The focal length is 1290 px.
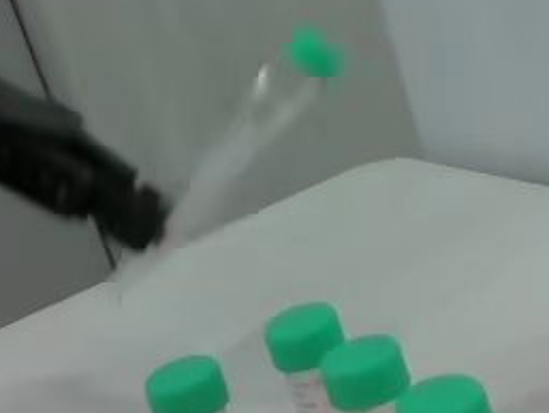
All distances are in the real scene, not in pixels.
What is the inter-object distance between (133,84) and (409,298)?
1075 millimetres

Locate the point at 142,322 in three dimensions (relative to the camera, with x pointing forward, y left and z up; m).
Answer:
(0.728, 0.075, -0.065)

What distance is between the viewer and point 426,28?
0.81 m

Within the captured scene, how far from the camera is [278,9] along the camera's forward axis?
1.28 metres

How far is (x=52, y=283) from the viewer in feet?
6.65

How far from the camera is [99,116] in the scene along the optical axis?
5.989 feet

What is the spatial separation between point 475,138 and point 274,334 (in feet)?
1.59

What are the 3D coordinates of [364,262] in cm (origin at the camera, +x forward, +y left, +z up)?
(71.8, -5.0, -3.1)

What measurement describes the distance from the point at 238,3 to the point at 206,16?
0.08m

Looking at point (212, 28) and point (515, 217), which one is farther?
point (212, 28)

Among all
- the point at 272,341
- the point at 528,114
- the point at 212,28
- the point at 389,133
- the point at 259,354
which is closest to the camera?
the point at 272,341

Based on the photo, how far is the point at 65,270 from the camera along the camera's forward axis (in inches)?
79.93

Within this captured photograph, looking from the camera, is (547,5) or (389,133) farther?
(389,133)

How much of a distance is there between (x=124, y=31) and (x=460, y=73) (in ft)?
2.93

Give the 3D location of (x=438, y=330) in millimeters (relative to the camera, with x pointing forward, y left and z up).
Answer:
(606, -77, -58)

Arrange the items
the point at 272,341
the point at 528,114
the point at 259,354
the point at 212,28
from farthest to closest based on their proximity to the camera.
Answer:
the point at 212,28 > the point at 528,114 > the point at 259,354 > the point at 272,341

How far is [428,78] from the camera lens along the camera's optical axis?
32.73 inches

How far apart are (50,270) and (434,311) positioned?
4.782 feet

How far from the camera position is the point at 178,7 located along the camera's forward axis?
58.13 inches

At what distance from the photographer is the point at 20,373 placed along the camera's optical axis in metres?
0.71

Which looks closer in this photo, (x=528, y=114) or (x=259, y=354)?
(x=259, y=354)

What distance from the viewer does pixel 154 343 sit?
691mm

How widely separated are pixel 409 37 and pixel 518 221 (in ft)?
0.58
